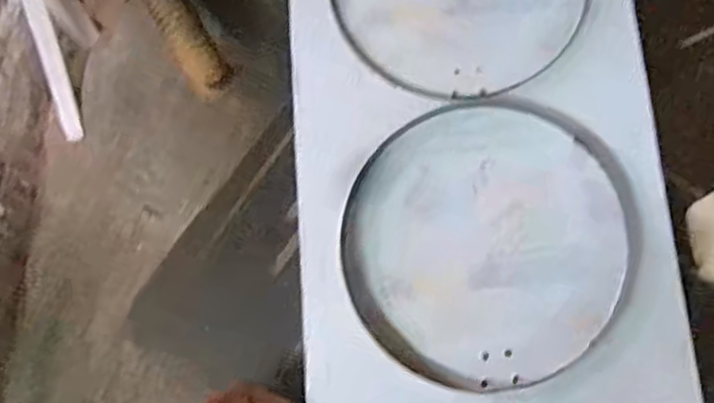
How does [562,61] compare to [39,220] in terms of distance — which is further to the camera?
[39,220]

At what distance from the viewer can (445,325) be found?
46.0 cm

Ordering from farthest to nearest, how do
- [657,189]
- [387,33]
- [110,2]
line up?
1. [110,2]
2. [387,33]
3. [657,189]

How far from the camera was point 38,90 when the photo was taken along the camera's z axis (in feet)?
4.495

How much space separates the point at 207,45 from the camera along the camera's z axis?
0.930m

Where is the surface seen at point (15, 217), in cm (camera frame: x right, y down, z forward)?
(-61.8, 2.4, 136.7)

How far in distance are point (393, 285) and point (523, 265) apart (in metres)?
0.092

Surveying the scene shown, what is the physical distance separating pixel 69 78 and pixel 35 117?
0.096 m

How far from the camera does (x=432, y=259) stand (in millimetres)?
466

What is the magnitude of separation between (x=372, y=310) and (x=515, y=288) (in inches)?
3.94

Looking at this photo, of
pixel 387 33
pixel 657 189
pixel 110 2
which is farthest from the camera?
pixel 110 2

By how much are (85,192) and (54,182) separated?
6.7 cm

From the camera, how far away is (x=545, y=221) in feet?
1.488

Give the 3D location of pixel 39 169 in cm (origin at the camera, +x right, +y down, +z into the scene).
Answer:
(-59.8, -6.6, 140.7)

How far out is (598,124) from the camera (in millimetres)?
457

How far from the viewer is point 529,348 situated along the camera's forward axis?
1.458 ft

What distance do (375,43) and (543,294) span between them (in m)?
0.224

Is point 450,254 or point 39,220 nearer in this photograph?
point 450,254

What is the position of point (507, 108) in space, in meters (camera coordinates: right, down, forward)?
(0.112, -0.068, 0.471)

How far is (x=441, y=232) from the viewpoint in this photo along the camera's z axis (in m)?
0.467

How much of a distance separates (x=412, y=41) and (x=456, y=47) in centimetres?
3.5

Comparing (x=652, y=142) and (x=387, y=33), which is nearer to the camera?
(x=652, y=142)

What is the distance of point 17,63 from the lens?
4.430 ft
